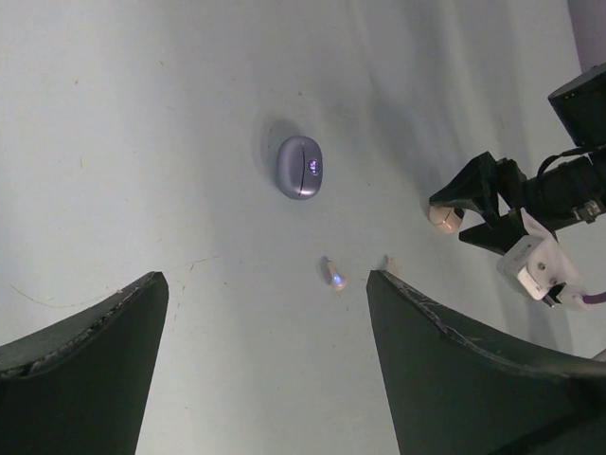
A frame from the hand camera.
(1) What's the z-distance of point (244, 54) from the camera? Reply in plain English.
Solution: 40.2 centimetres.
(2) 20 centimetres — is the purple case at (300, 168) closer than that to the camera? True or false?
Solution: False
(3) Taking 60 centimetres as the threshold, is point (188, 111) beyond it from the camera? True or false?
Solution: False
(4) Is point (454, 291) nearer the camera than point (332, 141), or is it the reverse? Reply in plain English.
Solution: Should be point (332, 141).
